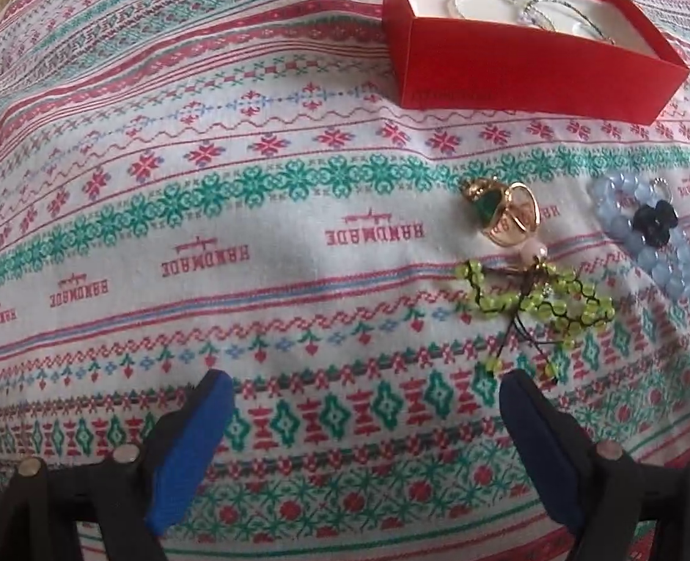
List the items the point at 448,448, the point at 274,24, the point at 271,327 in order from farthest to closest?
1. the point at 274,24
2. the point at 271,327
3. the point at 448,448

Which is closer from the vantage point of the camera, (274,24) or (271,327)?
(271,327)

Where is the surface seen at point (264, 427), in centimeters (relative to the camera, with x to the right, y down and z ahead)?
(-2.9, 5.1, 12.3)

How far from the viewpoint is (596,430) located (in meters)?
0.113

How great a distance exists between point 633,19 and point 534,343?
0.241 meters

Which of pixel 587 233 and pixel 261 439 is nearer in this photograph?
pixel 261 439

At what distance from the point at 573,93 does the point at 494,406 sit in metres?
0.169

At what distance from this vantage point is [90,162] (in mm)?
150

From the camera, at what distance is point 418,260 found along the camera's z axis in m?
0.145

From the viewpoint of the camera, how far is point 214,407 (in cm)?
10.0

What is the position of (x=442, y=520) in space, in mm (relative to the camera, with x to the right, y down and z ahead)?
(31, 80, 103)

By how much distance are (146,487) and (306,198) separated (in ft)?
0.378

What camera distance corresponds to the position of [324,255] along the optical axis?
5.62 inches

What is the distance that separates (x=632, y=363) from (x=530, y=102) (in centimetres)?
14.3

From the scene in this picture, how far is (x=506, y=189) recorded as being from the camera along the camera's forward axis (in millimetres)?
142

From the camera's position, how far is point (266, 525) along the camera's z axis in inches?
4.24

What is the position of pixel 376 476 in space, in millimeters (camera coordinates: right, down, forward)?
(10, 65, 113)

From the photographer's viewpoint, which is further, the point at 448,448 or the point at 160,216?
the point at 160,216

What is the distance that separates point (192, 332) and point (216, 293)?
1.8 cm

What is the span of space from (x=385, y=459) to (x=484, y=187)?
117 mm

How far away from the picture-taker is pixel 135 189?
14.3 centimetres

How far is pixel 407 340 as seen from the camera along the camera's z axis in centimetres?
13.1

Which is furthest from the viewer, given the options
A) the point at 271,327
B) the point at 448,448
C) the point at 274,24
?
the point at 274,24
